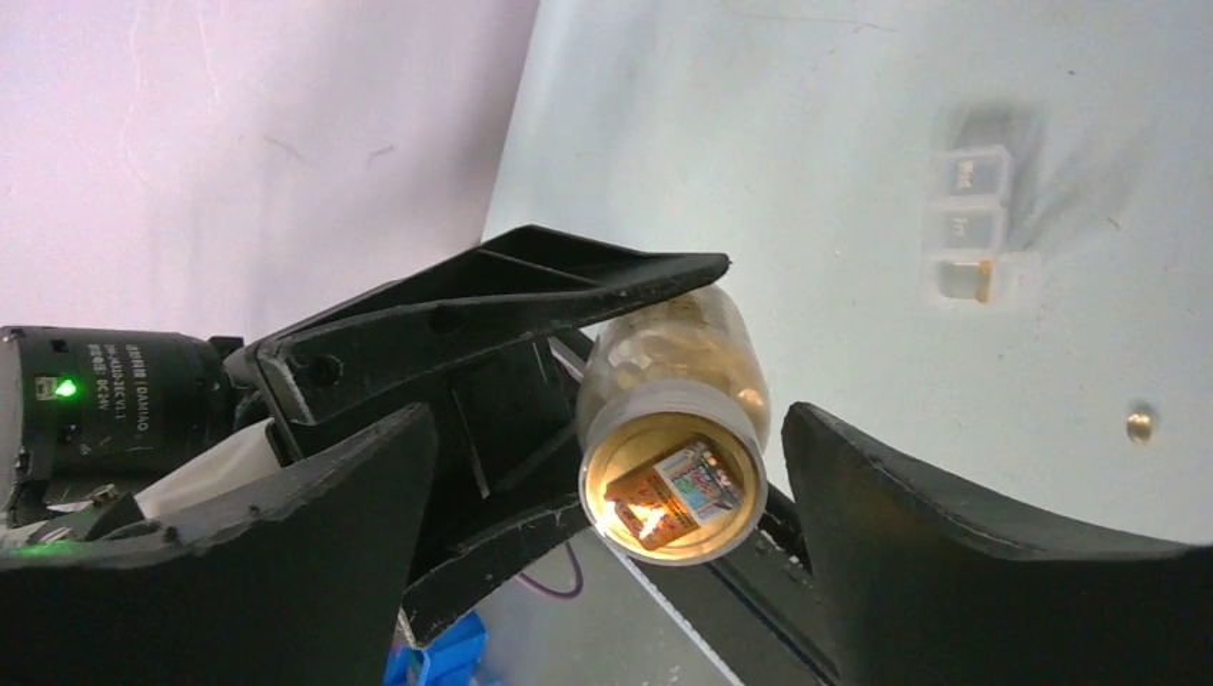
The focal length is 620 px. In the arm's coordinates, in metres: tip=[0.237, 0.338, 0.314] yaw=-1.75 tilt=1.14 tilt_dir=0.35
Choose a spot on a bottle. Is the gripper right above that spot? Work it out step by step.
Bottle: at (671, 399)
Spot straight below the gripper: (998, 383)
Error right in the image: about 0.026 m, after correcting for the viewing angle (in raw pixels, the point is left of the landing spot)
Error up in the image: about 0.006 m, after correcting for the viewing angle (in raw pixels, the point is below the landing spot)
Image right, in the arm's axes = (cos(yaw), sin(yaw)) = (cos(-1.75), sin(-1.75)) = (-0.178, -0.984)
Image up, in the arm's axes = (-sin(yaw), cos(yaw)) = (0.984, -0.178)
Move = error right * image right + error up * image up = 0.026 * (-0.178, -0.984) + 0.006 * (0.984, -0.178) = (0.001, -0.027) m
Goal = tip + move = (0.237, 0.338) + (0.001, -0.027) = (0.238, 0.311) m
Length of the move = sqrt(0.001^2 + (-0.027)^2) = 0.027 m
Lined up (within 0.02 m)? 0.027 >= 0.02, so no
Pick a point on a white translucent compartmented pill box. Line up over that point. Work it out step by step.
White translucent compartmented pill box: at (979, 275)
Spot straight below the gripper: (998, 383)
Error right in the image: about -0.007 m
Error up in the image: about 0.063 m
Image right, in the arm's axes = (cos(yaw), sin(yaw)) = (cos(-1.75), sin(-1.75)) = (-0.178, -0.984)
Image up, in the arm's axes = (-sin(yaw), cos(yaw)) = (0.984, -0.178)
Move = error right * image right + error up * image up = -0.007 * (-0.178, -0.984) + 0.063 * (0.984, -0.178) = (0.063, -0.004) m
Goal = tip + move = (0.237, 0.338) + (0.063, -0.004) = (0.300, 0.334) m
Length of the move = sqrt(0.063^2 + (-0.004)^2) = 0.063 m
Already lined up (within 0.02 m)? 0.063 >= 0.02, so no
